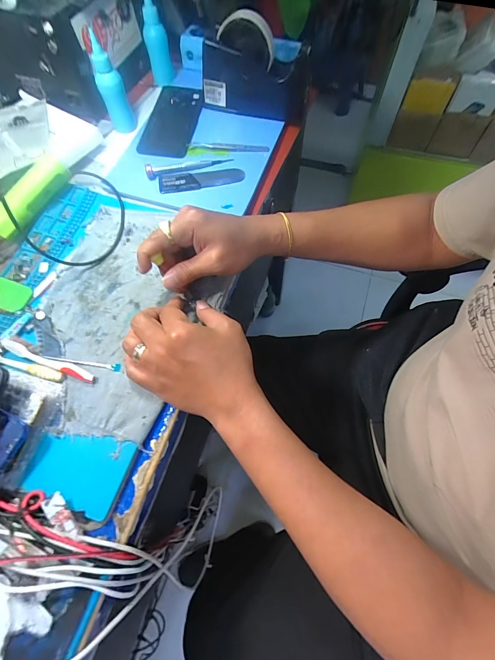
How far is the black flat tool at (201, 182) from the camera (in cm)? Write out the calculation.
Edge pixels: (158, 185), (245, 175)
Actual size parallel to the image plane ~ 12.1 cm
Apparent size = sqrt((245 - 158)**2 + (185 - 175)**2) = 88 px
Focal length ~ 320 px
Distance = focal length * actual size / apparent size = 320 * 12.1 / 88 = 44.0 cm
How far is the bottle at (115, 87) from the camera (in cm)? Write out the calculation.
Edge pixels: (88, 28), (128, 133)
Actual size parallel to the image plane ~ 15.7 cm
Apparent size = sqrt((128 - 88)**2 + (133 - 28)**2) = 112 px
Distance = focal length * actual size / apparent size = 320 * 15.7 / 112 = 44.9 cm
